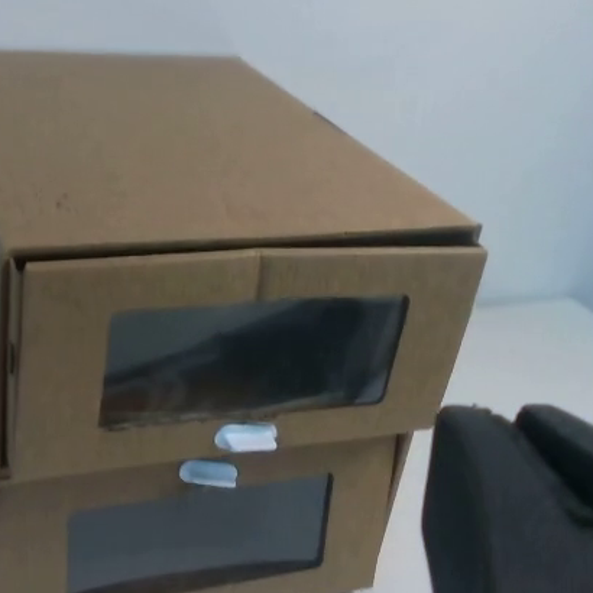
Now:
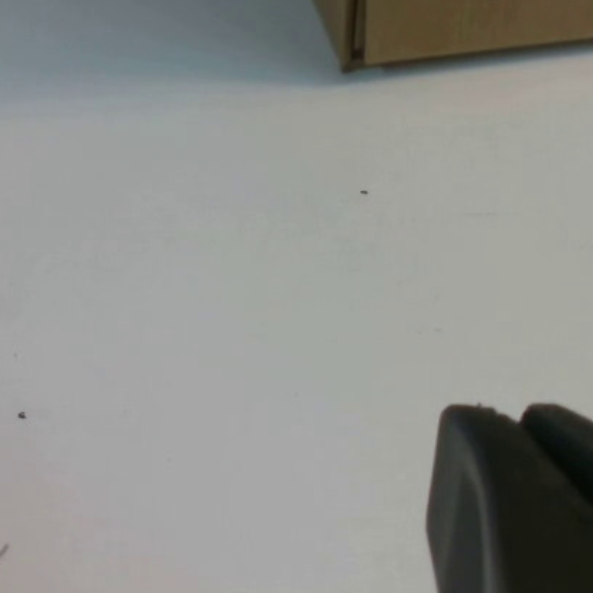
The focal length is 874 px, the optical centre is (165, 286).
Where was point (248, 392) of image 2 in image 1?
out of view
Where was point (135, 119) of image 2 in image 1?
out of view
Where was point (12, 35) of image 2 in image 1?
out of view
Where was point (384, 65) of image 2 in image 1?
out of view
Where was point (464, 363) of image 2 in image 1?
out of view
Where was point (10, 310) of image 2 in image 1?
out of view
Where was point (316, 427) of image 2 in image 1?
out of view
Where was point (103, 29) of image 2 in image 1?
out of view
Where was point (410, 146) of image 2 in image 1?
out of view
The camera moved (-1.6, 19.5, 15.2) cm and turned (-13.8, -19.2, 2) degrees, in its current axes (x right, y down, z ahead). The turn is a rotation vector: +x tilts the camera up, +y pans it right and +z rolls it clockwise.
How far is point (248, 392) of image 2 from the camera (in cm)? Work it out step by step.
Same point in image 1: out of view, so can't triangulate
Estimated depth ≈ 28.7 cm
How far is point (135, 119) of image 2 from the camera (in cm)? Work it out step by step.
Same point in image 1: out of view, so can't triangulate
Estimated depth ≈ 42.4 cm
